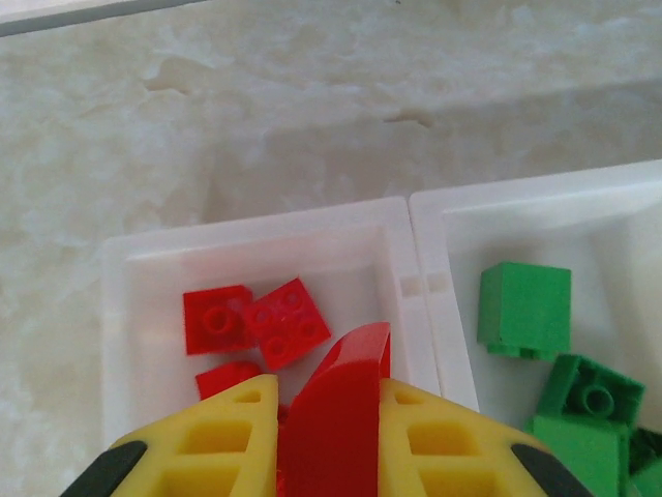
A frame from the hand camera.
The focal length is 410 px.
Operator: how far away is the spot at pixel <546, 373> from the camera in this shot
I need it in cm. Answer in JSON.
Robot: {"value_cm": 20.7}
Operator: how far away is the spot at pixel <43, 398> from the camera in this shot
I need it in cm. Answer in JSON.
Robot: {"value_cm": 22.5}
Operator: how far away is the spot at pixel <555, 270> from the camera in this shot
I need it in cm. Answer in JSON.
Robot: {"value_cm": 18.7}
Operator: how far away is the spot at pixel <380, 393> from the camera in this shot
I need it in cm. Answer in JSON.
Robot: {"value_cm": 8.2}
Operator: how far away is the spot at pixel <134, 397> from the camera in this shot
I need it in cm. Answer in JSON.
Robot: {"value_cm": 14.9}
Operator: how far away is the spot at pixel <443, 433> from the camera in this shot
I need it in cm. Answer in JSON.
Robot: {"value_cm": 7.1}
